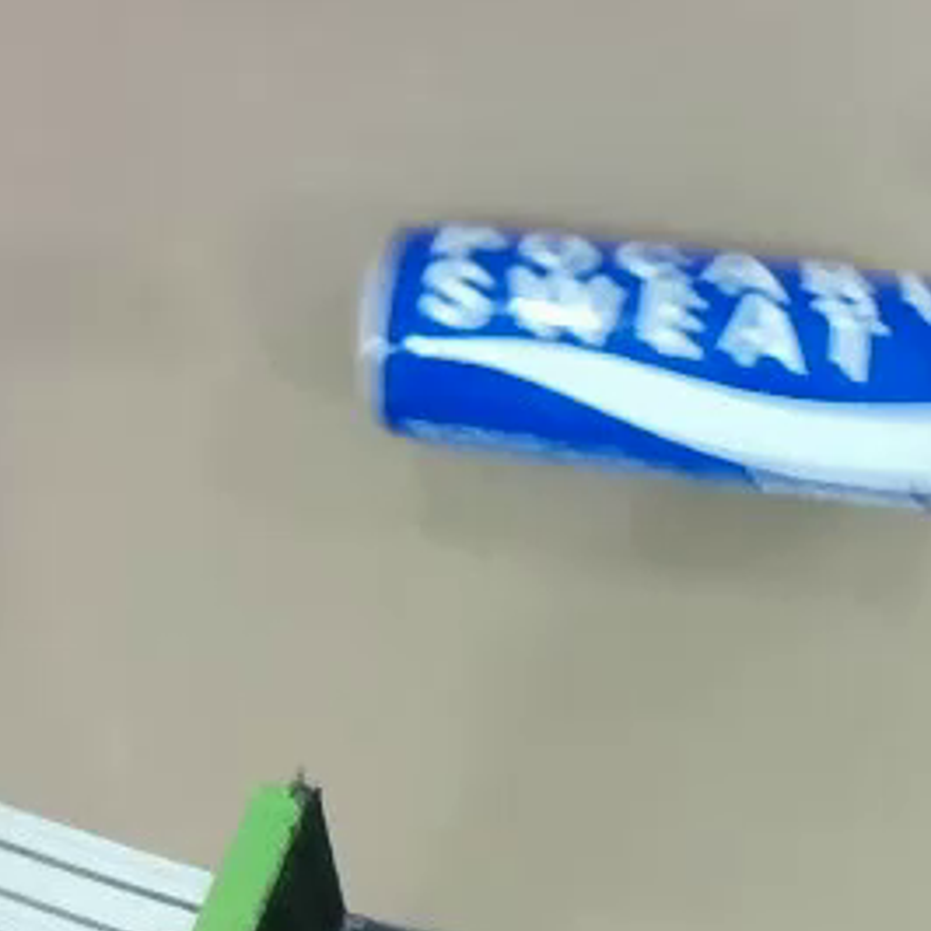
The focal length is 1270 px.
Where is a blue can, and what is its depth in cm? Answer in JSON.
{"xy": [820, 379], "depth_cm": 26.2}
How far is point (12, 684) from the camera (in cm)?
34.7
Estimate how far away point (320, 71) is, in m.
0.30
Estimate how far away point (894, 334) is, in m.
0.27
